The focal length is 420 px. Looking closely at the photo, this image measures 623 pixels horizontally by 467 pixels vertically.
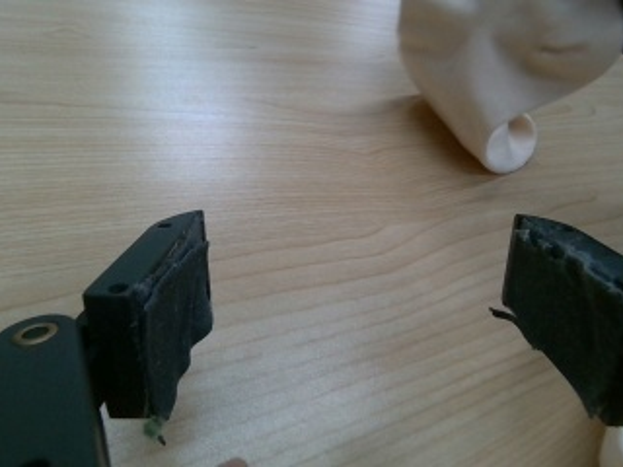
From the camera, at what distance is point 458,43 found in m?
0.199

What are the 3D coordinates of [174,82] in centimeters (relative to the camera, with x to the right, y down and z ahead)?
(-6.9, -7.6, 21.2)

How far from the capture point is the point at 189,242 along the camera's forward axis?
0.287 feet

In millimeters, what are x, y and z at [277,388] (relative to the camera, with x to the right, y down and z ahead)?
(-10, 45, 122)

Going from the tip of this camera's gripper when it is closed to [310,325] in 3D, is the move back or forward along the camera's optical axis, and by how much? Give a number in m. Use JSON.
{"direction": "forward", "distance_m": 0.026}

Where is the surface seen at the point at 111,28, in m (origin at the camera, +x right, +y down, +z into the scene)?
(-0.109, -0.113, 0.231)

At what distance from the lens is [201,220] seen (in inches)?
3.79

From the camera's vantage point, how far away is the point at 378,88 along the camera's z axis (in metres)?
0.269

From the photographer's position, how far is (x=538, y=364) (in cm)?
15.3

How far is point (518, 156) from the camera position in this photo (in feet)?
0.785

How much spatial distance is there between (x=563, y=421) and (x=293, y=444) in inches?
3.71

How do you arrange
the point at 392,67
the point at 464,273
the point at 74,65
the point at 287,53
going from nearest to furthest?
the point at 464,273, the point at 74,65, the point at 287,53, the point at 392,67

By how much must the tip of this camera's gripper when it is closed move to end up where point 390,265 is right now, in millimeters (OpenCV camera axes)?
(21, 5, 54)

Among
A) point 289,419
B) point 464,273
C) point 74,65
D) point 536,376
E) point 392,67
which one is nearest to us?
point 289,419

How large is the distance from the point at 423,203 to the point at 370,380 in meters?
0.098

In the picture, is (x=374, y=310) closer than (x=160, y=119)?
Yes

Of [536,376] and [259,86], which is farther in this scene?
[259,86]

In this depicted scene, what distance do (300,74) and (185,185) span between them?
0.403ft

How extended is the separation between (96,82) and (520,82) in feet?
0.649

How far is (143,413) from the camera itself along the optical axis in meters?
0.070

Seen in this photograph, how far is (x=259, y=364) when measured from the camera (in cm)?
12.6

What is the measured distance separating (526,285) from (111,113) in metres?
0.174

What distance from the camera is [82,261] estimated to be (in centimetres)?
13.3

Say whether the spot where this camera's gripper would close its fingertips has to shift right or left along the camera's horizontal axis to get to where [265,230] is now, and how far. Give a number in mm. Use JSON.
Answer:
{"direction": "left", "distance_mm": 28}

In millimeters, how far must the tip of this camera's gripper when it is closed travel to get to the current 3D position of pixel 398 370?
47

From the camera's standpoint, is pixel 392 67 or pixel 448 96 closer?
pixel 448 96
